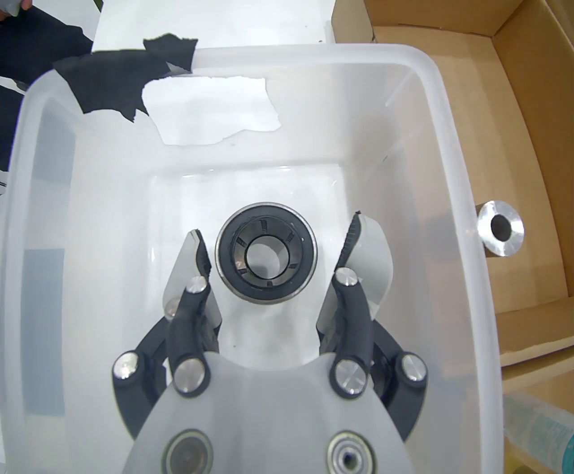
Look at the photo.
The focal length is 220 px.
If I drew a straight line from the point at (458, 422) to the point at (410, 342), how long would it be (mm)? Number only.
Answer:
40
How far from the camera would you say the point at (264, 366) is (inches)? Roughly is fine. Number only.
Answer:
6
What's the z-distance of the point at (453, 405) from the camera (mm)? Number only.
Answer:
88
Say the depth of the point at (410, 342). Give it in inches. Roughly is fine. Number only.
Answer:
5
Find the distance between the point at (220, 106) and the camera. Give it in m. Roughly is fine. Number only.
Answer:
0.12
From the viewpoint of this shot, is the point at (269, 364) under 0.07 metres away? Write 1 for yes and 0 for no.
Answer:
0
